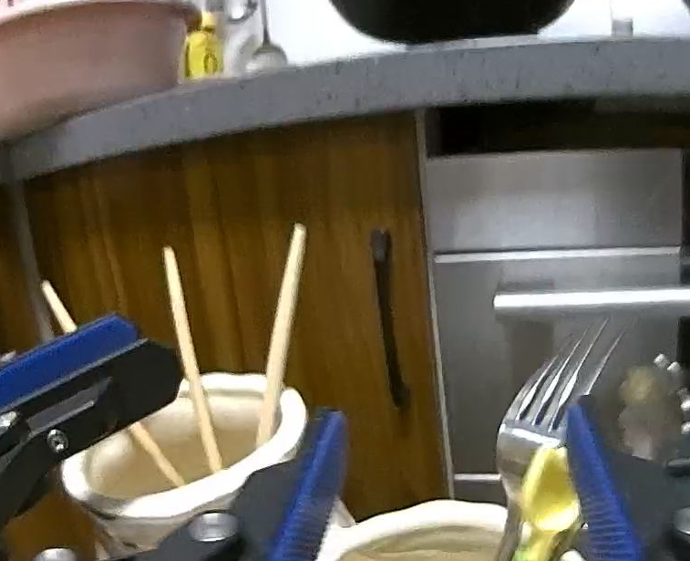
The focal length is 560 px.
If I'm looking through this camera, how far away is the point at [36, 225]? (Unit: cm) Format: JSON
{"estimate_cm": 59}
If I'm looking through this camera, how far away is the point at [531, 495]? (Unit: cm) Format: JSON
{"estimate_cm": 13}
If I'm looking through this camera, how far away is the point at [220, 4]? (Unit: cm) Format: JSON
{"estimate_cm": 99}
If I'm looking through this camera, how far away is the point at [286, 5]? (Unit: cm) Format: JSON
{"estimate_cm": 99}
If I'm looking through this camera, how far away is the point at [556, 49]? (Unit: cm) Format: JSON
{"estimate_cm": 34}
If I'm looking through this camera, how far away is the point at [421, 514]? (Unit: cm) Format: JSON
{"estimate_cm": 17}
